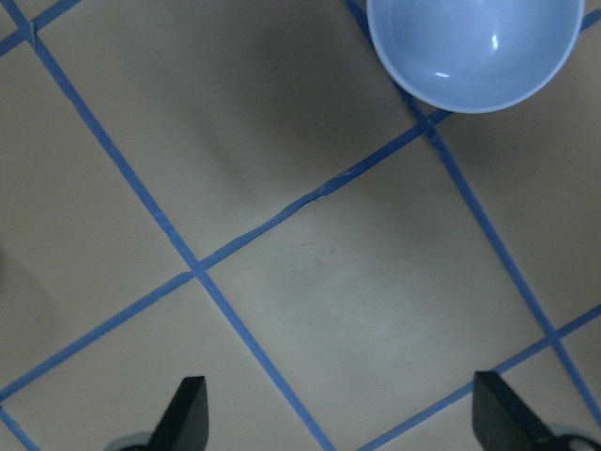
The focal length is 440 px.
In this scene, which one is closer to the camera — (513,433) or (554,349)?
(513,433)

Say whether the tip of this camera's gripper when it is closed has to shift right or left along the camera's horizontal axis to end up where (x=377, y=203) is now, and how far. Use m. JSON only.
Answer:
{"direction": "right", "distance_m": 0.050}

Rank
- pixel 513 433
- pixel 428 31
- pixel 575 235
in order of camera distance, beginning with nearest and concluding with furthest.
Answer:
pixel 513 433, pixel 428 31, pixel 575 235

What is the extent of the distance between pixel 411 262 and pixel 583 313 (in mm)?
161

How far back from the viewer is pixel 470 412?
15.54 inches

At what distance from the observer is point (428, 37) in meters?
0.338

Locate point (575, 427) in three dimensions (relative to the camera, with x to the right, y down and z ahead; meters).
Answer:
(0.250, 0.184, 0.398)

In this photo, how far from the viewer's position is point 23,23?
340 mm

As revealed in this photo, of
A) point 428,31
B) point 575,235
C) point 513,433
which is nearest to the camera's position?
point 513,433

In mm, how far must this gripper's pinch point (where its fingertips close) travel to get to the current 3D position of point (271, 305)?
220

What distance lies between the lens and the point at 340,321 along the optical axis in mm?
381

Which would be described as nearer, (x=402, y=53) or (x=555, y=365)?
(x=402, y=53)

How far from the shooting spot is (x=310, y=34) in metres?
0.345

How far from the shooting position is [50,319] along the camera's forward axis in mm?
376

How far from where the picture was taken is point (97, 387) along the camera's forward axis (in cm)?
38.6

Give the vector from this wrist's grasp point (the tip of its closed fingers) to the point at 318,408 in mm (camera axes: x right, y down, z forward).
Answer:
(2, 106, 232)

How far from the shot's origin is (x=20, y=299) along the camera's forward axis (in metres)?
0.373

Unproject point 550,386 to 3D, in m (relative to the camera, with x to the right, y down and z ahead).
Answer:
(0.224, 0.144, 0.392)

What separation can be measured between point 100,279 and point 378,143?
0.261 metres

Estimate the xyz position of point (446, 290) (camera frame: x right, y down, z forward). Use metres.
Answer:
(0.124, 0.055, 0.378)

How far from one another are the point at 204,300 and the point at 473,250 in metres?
0.235

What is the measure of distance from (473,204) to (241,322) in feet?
0.729

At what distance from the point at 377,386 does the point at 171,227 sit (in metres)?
0.229

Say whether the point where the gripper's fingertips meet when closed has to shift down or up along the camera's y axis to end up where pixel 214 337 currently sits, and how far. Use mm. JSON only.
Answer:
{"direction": "down", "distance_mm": 39}

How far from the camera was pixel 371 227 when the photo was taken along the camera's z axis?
36.9cm

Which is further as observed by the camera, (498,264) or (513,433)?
(498,264)

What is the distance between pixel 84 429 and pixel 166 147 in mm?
265
